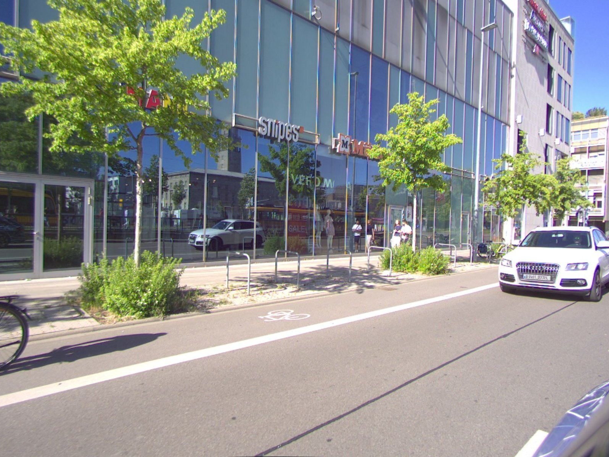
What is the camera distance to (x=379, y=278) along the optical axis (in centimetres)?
1110

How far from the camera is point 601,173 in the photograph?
71429 millimetres

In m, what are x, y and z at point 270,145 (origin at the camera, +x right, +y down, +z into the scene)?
(-1.66, -3.86, 18.19)

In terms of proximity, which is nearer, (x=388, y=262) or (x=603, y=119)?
(x=388, y=262)

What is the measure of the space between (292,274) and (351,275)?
1758 millimetres

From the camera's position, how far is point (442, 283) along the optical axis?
427 inches

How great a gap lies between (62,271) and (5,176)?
248 centimetres

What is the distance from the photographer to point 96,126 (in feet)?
21.3

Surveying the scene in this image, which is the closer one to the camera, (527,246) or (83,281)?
(83,281)

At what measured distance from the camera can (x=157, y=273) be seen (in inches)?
248

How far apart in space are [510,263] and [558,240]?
8.65 feet

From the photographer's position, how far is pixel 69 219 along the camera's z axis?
9.05 m

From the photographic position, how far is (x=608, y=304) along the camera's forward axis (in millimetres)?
8070

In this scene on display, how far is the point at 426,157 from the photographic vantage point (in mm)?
13476

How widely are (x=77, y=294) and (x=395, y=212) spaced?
15.3 m

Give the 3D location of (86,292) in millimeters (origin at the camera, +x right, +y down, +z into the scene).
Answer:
(-4047, 1150, 6751)

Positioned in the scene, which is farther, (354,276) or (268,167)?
(268,167)

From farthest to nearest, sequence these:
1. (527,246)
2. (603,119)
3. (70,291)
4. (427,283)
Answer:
(603,119) > (427,283) > (527,246) > (70,291)

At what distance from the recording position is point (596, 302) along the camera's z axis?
831 centimetres

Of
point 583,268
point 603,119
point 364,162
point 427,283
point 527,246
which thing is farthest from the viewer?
point 603,119

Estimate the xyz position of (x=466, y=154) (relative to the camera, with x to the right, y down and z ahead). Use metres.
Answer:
(10.17, -4.50, 24.71)

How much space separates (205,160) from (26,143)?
472 cm

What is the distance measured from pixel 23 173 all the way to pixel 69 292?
3740 millimetres
